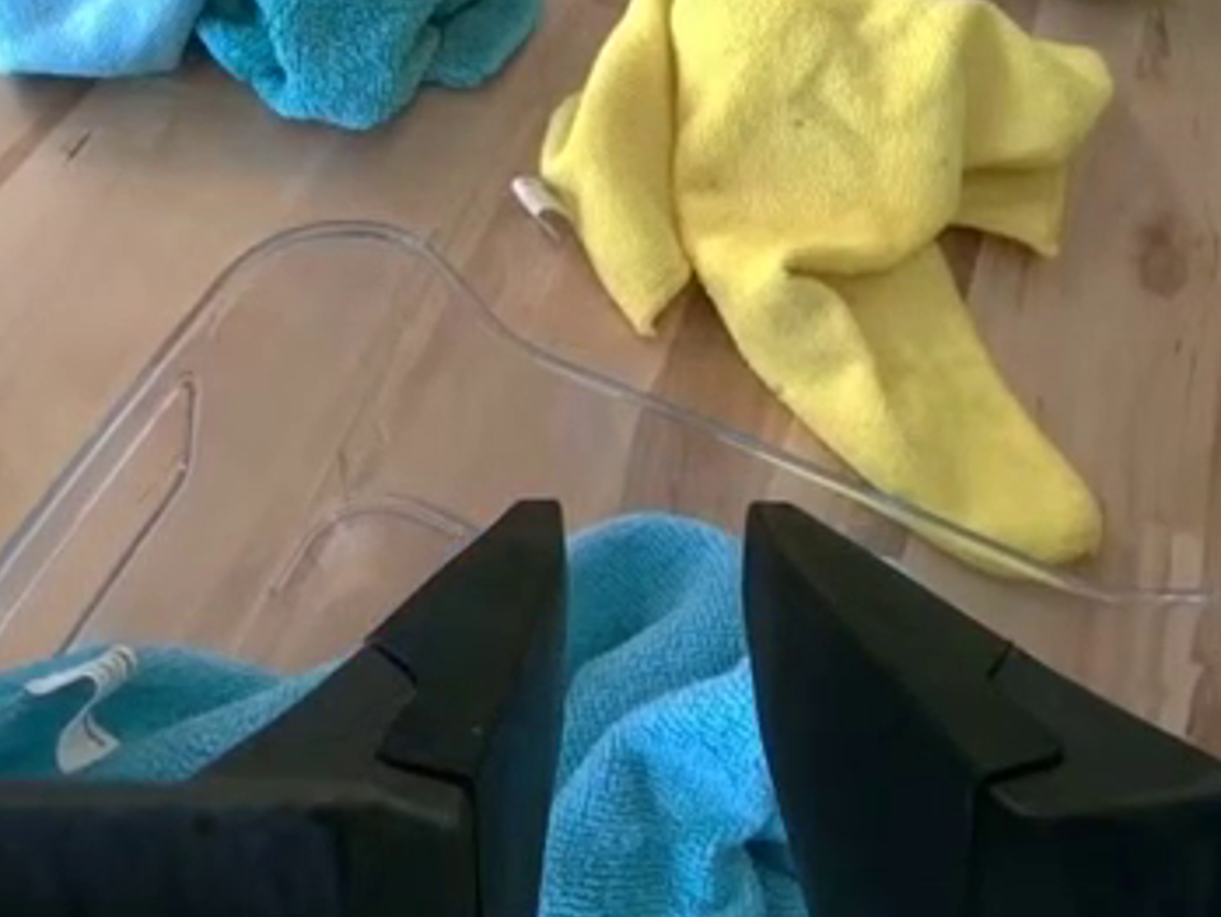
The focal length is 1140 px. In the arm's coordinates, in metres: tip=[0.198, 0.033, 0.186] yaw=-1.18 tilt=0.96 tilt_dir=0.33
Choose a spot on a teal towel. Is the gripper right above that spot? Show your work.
Teal towel: pixel (641, 740)
Where the gripper would land: (532, 914)
Offset right in the picture ≈ 0.018 m
Offset up in the picture ≈ 0.022 m
Picture right, in the arm's axes = (cos(yaw), sin(yaw)) = (cos(-1.18), sin(-1.18)) = (0.381, -0.925)
Picture up, in the arm's axes = (-sin(yaw), cos(yaw)) = (0.925, 0.381)
Move = offset right · picture right + offset up · picture up = 0.018 · (0.381, -0.925) + 0.022 · (0.925, 0.381) = (0.027, -0.008) m
Target = tip + move = (0.198, 0.033) + (0.027, -0.008) = (0.225, 0.025) m
Distance to move = √(0.027² + (-0.008)²) = 0.028 m
Lined up (within 0.02 m)? 0.028 ≥ 0.02, so no
